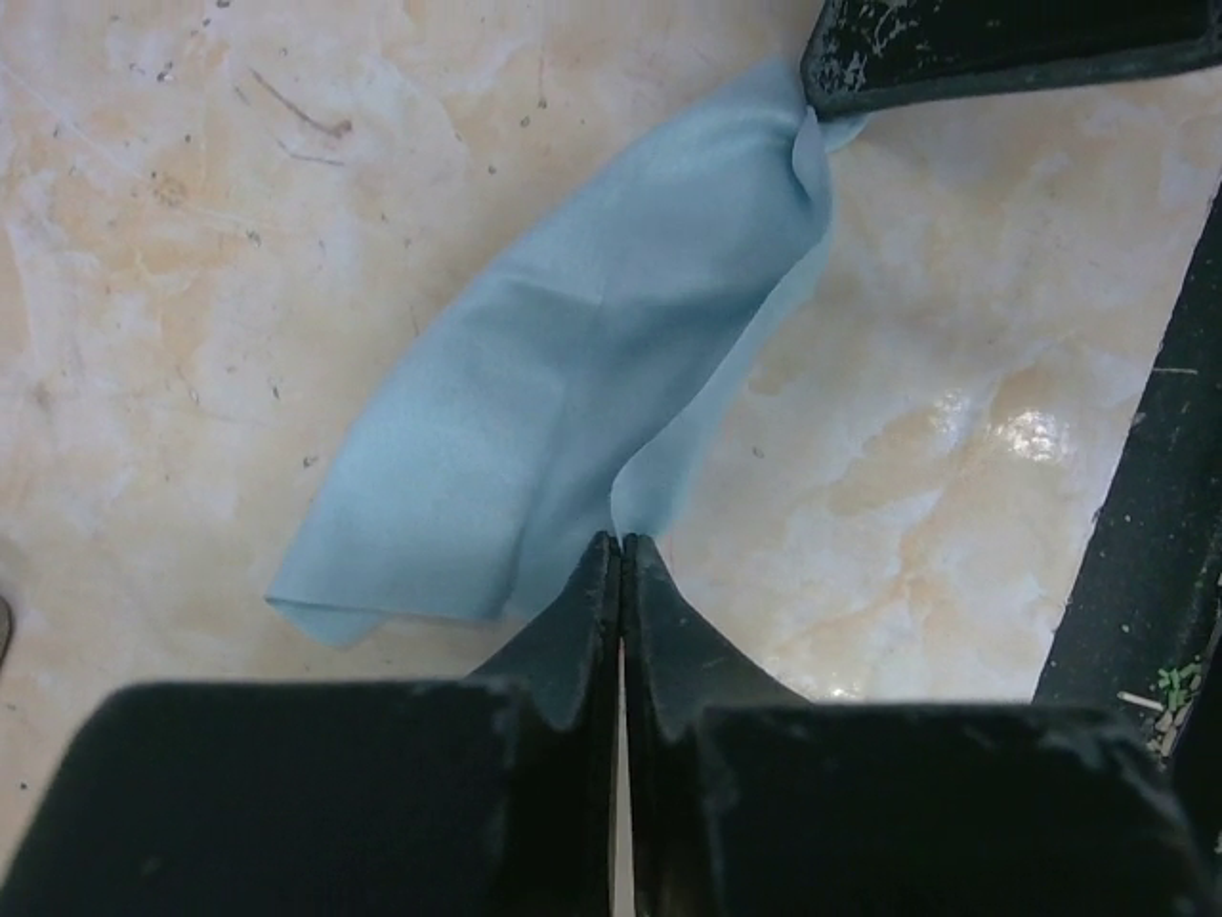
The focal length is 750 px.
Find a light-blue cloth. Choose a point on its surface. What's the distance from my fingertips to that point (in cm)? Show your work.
Where the fingertips would meet: pixel (625, 556), depth ≈ 14.9 cm
Light-blue cloth: pixel (548, 415), depth ≈ 15.1 cm
Forward = object depth − fingertip depth = 15.1 − 14.9 = 0.2 cm
Right of the fingertips ≈ -1.5 cm
Down from the fingertips ≈ -2.8 cm
Straight-line distance = √(forward² + right² + down²) = √(0.2² + (-1.5)² + (-2.8)²) = 3.2 cm
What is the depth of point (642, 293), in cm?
15.1
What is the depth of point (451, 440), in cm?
14.6
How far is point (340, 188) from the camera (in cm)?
16.0
